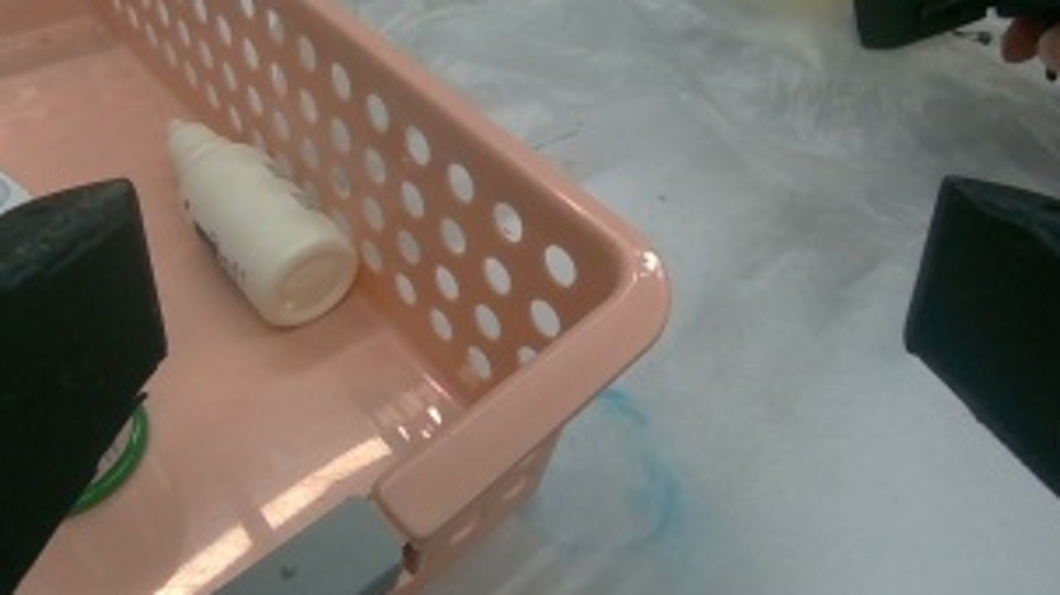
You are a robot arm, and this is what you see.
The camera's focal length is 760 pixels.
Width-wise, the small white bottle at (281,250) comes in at 0.026 metres.
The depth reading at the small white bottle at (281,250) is 0.194 metres.
